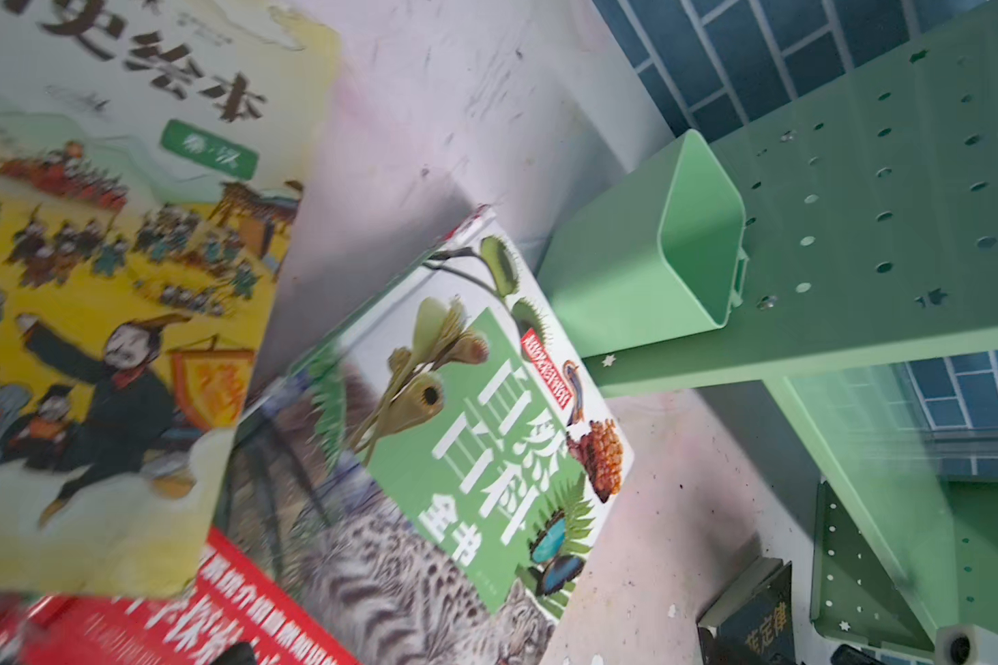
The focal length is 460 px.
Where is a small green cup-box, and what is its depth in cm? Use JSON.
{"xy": [644, 266], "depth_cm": 21.5}
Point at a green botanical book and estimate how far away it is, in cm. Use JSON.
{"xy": [446, 479], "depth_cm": 20.4}
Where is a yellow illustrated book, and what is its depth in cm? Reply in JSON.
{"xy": [22, 266], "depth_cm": 13.7}
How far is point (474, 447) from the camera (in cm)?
21.5
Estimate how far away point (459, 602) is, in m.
0.202
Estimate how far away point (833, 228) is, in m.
0.223
